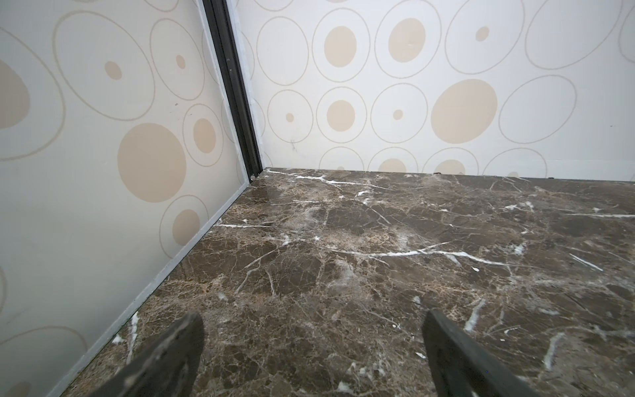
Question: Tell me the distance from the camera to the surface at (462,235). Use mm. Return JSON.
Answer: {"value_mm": 292}

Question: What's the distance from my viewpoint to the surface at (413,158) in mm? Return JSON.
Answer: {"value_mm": 464}

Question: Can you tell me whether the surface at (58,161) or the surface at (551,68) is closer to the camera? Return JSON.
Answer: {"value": "surface at (58,161)"}

